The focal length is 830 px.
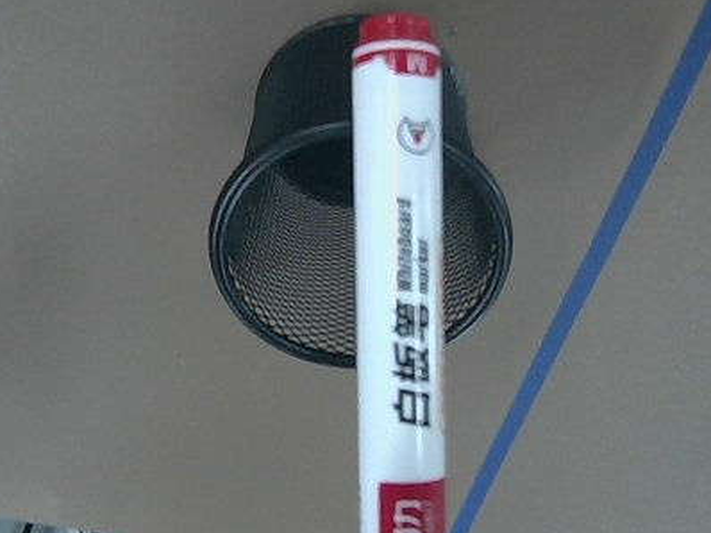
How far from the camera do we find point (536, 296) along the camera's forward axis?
0.400m

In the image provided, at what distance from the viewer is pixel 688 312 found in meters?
0.411

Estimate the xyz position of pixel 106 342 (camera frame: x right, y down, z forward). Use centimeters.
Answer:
(-12.9, 3.9, 42.9)

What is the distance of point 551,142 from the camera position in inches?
13.70

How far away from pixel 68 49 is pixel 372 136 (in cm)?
23.4

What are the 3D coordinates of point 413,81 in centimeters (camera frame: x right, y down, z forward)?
(0.9, -3.0, 13.5)

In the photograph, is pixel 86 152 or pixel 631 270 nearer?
pixel 86 152

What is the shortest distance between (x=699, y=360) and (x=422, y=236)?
34.5 centimetres

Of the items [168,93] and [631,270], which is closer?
[168,93]

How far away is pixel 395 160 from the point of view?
5.29 inches

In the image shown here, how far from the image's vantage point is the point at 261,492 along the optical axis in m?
0.506

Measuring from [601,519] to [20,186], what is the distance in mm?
387

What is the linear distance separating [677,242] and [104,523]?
1.243ft

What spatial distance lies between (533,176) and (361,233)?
23.5 cm

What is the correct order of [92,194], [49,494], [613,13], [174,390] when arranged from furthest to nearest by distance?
[49,494] > [174,390] > [92,194] > [613,13]

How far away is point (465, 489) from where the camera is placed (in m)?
0.491

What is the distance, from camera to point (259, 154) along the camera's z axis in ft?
0.766

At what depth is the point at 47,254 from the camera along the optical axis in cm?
39.2

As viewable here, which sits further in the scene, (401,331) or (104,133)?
(104,133)

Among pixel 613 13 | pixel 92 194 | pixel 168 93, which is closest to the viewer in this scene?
pixel 613 13

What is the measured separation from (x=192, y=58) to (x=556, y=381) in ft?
0.817

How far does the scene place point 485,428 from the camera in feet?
1.511

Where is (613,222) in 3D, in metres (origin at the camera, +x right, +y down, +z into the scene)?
(0.116, -0.020, 0.374)
